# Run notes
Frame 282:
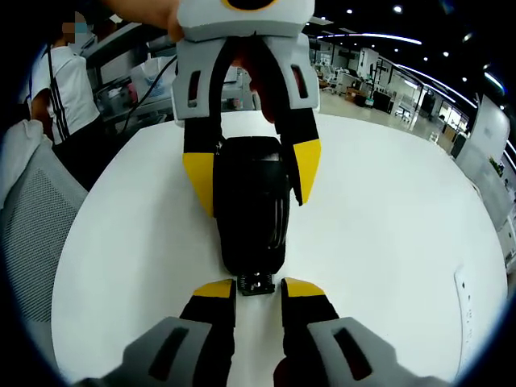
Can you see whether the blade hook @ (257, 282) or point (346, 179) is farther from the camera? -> Point (346, 179) sits farther back.
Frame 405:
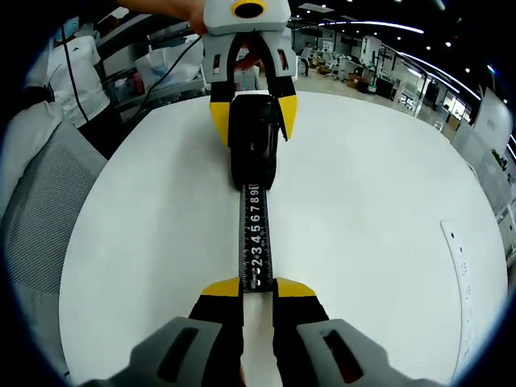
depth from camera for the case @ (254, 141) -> I'd estimate 143 mm.
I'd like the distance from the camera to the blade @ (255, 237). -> 132 mm from the camera.
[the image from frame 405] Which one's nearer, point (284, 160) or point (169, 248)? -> Point (169, 248), it seems.
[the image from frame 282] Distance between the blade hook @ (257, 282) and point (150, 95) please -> It comes to 998 mm.
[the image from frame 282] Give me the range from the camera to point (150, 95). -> It's 642 mm away.
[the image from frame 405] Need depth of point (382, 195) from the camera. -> I'd say 178 mm.
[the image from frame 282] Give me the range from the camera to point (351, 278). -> Roughly 124 mm from the viewpoint.
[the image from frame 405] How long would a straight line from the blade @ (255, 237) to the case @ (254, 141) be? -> About 81 mm apart.
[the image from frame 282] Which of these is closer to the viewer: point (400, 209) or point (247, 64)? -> Closer: point (247, 64)
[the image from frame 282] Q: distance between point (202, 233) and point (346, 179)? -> Looks like 193 mm.
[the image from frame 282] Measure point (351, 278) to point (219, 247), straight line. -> It's about 123 mm.
